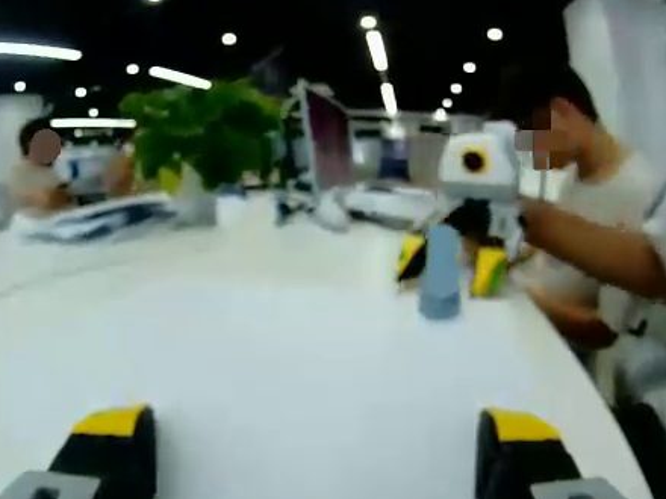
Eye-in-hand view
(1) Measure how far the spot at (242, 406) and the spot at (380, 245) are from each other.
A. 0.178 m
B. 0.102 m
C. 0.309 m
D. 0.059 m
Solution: C
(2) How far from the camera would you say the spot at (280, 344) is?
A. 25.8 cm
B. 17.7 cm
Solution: B
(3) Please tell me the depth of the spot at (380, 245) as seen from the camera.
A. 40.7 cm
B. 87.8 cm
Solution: A
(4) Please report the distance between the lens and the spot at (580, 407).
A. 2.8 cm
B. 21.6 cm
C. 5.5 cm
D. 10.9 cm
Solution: D
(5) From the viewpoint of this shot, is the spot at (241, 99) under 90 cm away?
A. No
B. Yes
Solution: B
